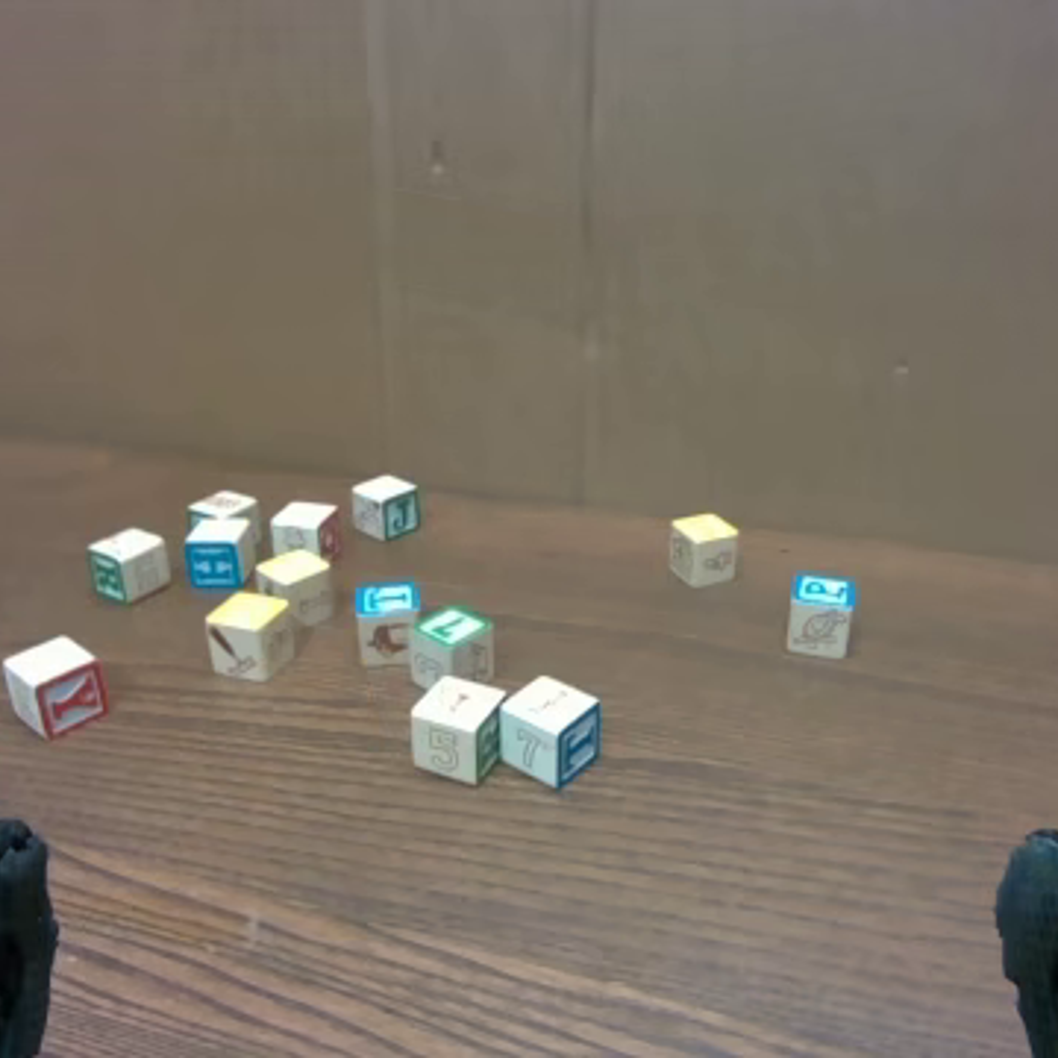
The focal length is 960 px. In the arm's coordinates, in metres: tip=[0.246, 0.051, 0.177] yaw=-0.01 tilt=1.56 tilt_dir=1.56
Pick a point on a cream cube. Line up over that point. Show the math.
Cream cube: pixel (251, 621)
Going straight down, the gripper lands: below the image
Error right in the image ≈ -0.144 m
Error up in the image ≈ 0.322 m
Image right, in the arm's axes = (cos(yaw), sin(yaw)) = (cos(-0.01), sin(-0.01)) = (1.000, -0.010)
Image up, in the arm's axes = (-sin(yaw), cos(yaw)) = (0.010, 1.000)
Move = error right × image right + error up × image up = -0.144 × (1.000, -0.010) + 0.322 × (0.010, 1.000) = (-0.141, 0.323) m
Goal = tip + move = (0.246, 0.051) + (-0.141, 0.323) = (0.105, 0.374) m
Length of the move = √((-0.141)² + 0.323²) = 0.352 m
Lined up to begin with (within 0.02 m)? 0.352 ≥ 0.02, so no
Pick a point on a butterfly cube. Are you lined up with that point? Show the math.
Butterfly cube: pixel (57, 674)
Going straight down, the gripper lands: below the image
Error right in the image ≈ -0.216 m
Error up in the image ≈ 0.276 m
Image right, in the arm's axes = (cos(yaw), sin(yaw)) = (cos(-0.01), sin(-0.01)) = (1.000, -0.010)
Image up, in the arm's axes = (-sin(yaw), cos(yaw)) = (0.010, 1.000)
Move = error right × image right + error up × image up = -0.216 × (1.000, -0.010) + 0.276 × (0.010, 1.000) = (-0.213, 0.278) m
Goal = tip + move = (0.246, 0.051) + (-0.213, 0.278) = (0.033, 0.329) m
Length of the move = √((-0.213)² + 0.278²) = 0.350 m
Lined up (within 0.02 m)? 0.350 ≥ 0.02, so no
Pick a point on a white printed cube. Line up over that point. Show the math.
White printed cube: pixel (454, 715)
Going straight down, the gripper lands: below the image
Error right in the image ≈ -0.040 m
Error up in the image ≈ 0.251 m
Image right, in the arm's axes = (cos(yaw), sin(yaw)) = (cos(-0.01), sin(-0.01)) = (1.000, -0.010)
Image up, in the arm's axes = (-sin(yaw), cos(yaw)) = (0.010, 1.000)
Move = error right × image right + error up × image up = -0.040 × (1.000, -0.010) + 0.251 × (0.010, 1.000) = (-0.037, 0.251) m
Goal = tip + move = (0.246, 0.051) + (-0.037, 0.251) = (0.209, 0.302) m
Length of the move = √((-0.037)² + 0.251²) = 0.254 m
Lined up to begin with (within 0.02 m)? 0.254 ≥ 0.02, so no
